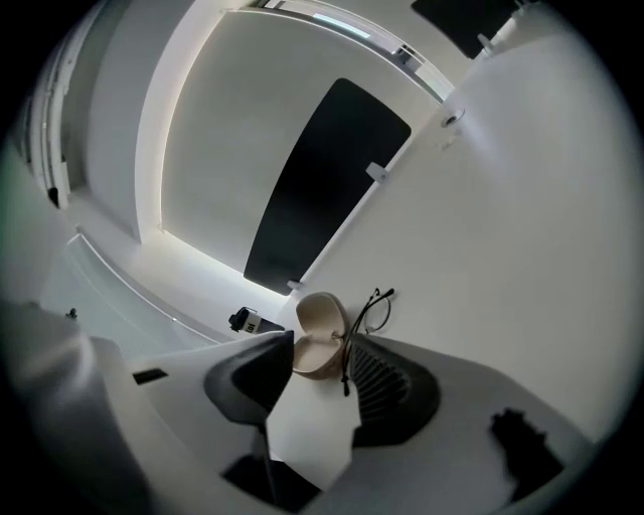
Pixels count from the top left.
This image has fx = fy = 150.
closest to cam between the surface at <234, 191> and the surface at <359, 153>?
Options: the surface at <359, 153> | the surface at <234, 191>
the surface at <359, 153>
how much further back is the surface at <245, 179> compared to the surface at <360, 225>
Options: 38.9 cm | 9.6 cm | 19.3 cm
19.3 cm
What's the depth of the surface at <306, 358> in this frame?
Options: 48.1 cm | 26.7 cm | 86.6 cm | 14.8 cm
26.7 cm
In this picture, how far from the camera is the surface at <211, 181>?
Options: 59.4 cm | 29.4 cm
59.4 cm
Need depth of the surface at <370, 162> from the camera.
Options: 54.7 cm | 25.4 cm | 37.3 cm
37.3 cm
